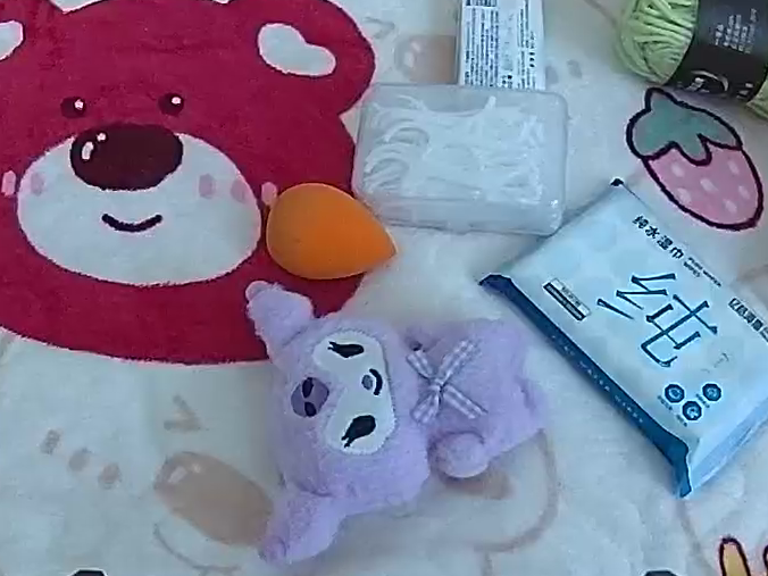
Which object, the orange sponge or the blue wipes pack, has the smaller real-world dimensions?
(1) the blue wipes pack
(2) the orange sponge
(2)
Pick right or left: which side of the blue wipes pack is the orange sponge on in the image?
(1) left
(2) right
(1)
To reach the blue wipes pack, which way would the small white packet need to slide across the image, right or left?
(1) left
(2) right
(2)
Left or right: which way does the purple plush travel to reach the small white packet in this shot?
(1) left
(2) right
(2)
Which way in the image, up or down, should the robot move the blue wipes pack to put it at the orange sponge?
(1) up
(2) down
(1)
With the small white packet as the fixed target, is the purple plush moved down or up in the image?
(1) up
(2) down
(1)
